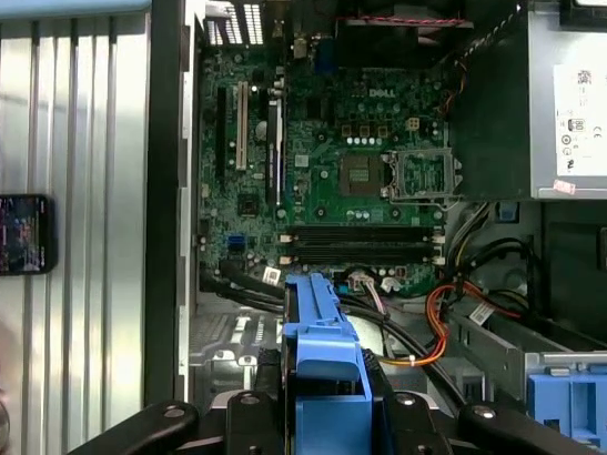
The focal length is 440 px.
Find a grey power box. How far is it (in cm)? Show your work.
Location: (546, 119)
Endpoints: (547, 2), (547, 199)
Span in the image = 199 - 2 = 197 px
Actual span ≈ 13.9 cm
Distance from the camera = focal length * actual span / span in the image = 440 * 13.9 / 197 = 31.0 cm
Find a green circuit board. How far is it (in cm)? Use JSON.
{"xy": [346, 117], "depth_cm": 44.3}
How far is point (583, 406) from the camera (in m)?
0.289
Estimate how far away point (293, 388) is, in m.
0.125
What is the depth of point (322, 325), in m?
0.137
